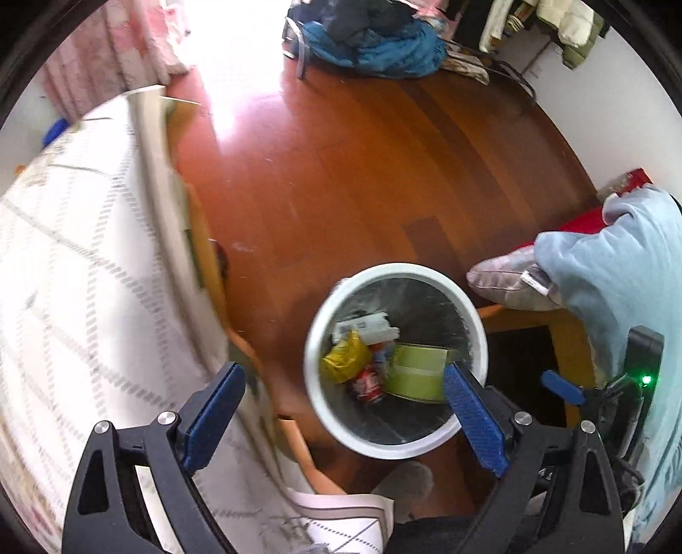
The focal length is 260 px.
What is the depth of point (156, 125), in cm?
17.3
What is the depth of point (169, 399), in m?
0.12
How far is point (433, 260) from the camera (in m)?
0.66
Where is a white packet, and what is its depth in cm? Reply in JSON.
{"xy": [362, 326], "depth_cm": 47.3}
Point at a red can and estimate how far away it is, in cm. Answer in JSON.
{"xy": [369, 384], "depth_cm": 43.9}
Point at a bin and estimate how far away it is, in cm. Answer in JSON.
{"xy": [313, 384], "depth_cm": 27.8}
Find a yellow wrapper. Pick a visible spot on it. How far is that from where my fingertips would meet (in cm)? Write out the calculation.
Where the fingertips would meet: at (342, 356), depth ~ 13.1 cm
Yellow wrapper: at (345, 360), depth ~ 42.1 cm
Ahead = object depth - fingertip depth = 42.1 - 13.1 = 29.0 cm
Right of the fingertips ~ 0.5 cm
Down from the fingertips ~ 8.4 cm
Distance = sqrt(ahead**2 + right**2 + down**2) = sqrt(29.0**2 + 0.5**2 + 8.4**2) = 30.2 cm
